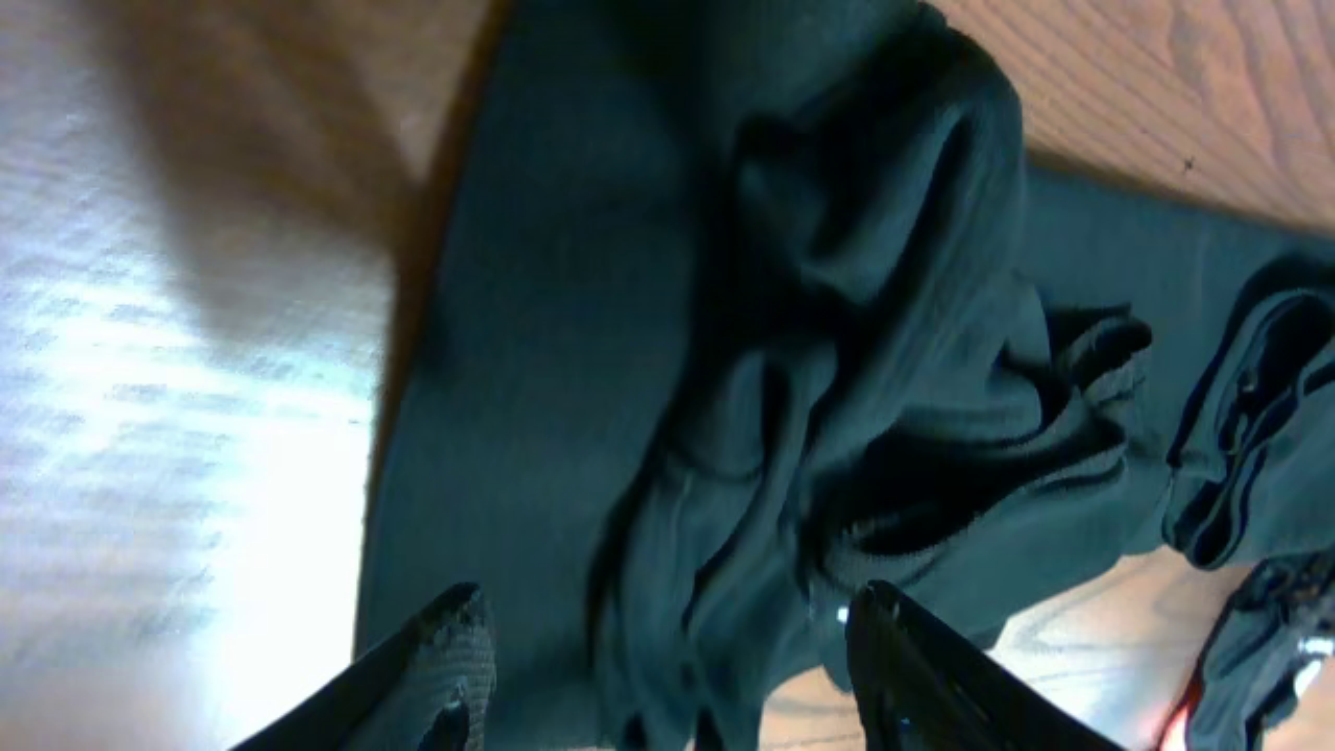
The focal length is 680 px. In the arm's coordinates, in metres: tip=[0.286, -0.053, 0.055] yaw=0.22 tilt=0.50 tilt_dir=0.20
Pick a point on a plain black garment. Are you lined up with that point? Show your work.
Plain black garment: pixel (576, 336)
Going straight down, the gripper lands at: (536, 427)
Offset right in the image: about 0.010 m
Offset up in the image: about 0.017 m
Image right, in the arm's axes = (cos(yaw), sin(yaw)) = (cos(0.22), sin(0.22)) = (0.976, 0.218)
Image up, in the arm's axes = (-sin(yaw), cos(yaw)) = (-0.218, 0.976)
Move = offset right * image right + offset up * image up = 0.010 * (0.976, 0.218) + 0.017 * (-0.218, 0.976) = (0.006, 0.019) m
Target = tip + move = (0.286, -0.053) + (0.006, 0.019) = (0.292, -0.034) m
Length of the move = sqrt(0.006^2 + 0.019^2) = 0.01992 m
Lined up (within 0.02 m)? 0.01992 < 0.02, so yes
